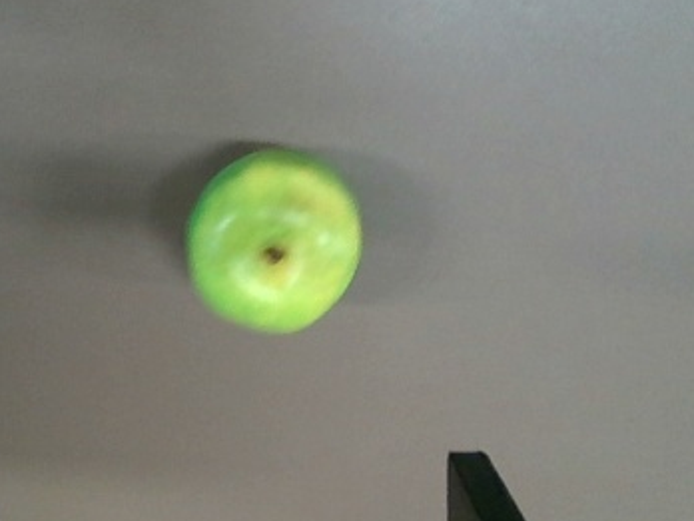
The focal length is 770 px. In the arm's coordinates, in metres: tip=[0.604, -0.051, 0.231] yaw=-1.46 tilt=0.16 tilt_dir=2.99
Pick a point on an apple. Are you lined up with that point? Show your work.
Apple: at (274, 224)
Spot straight below the gripper: (259, 217)
Error right in the picture ≈ 0.007 m
Error up in the picture ≈ -0.003 m
Picture right, in the arm's axes = (cos(yaw), sin(yaw)) = (cos(-1.46), sin(-1.46)) = (0.111, -0.994)
Picture up, in the arm's axes = (-sin(yaw), cos(yaw)) = (0.994, 0.111)
Move = error right * picture right + error up * picture up = 0.007 * (0.111, -0.994) + (-0.003) * (0.994, 0.111) = (-0.002, -0.007) m
Target = tip + move = (0.604, -0.051) + (-0.002, -0.007) = (0.602, -0.058) m
Length of the move = sqrt((-0.002)^2 + (-0.007)^2) = 0.007 m
Lined up (within 0.02 m)? 0.007 < 0.02, so yes
